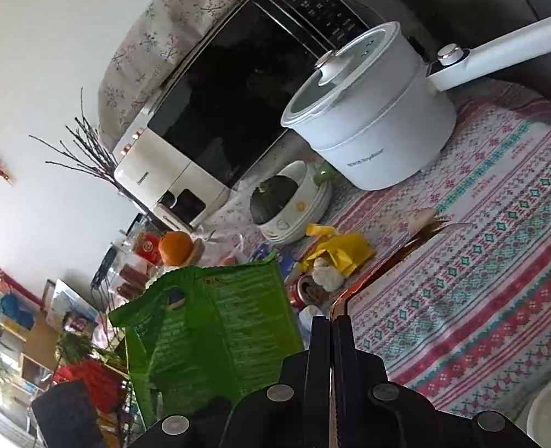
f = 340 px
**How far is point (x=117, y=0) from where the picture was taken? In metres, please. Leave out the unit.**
0.763

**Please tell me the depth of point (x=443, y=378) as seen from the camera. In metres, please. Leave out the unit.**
0.250

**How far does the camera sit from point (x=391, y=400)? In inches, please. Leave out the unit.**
2.7

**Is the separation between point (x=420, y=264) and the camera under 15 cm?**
nope

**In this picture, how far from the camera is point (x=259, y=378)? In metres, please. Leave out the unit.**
0.231

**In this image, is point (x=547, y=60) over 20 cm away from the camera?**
yep

